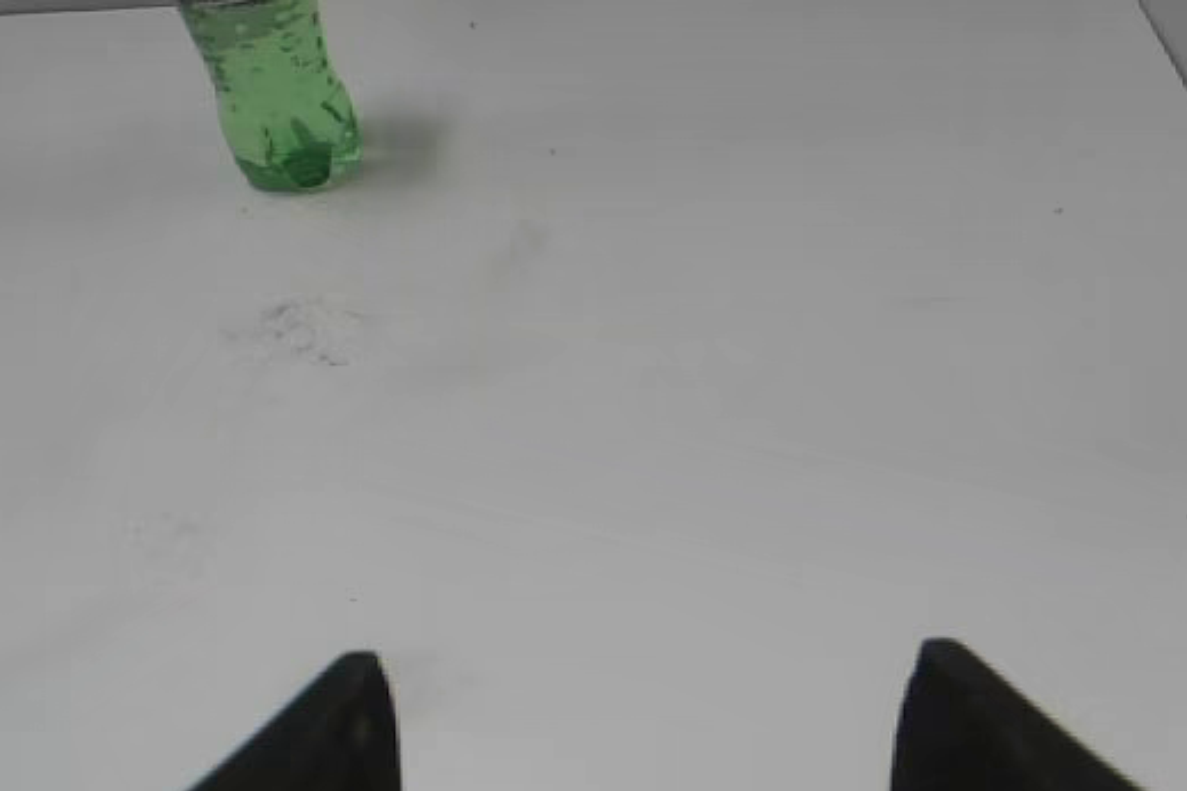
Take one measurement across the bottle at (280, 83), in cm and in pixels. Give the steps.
True size ≈ 5.1 cm
Opposite edges: (218, 104), (329, 67)
Size in the image = √((329 − 218)² + (104 − 67)²) = 117 px
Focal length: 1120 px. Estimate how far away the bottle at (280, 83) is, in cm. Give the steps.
Depth = focal length × true size ÷ size in the image = 1120 × 5.1 ÷ 117 = 48.8 cm
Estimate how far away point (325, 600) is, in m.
0.396
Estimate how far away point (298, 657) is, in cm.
38.2
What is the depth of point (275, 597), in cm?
39.7
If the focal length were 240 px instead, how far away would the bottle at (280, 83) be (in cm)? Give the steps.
Depth = focal length × true size ÷ size in the image = 240 × 5.1 ÷ 117 = 10.5 cm
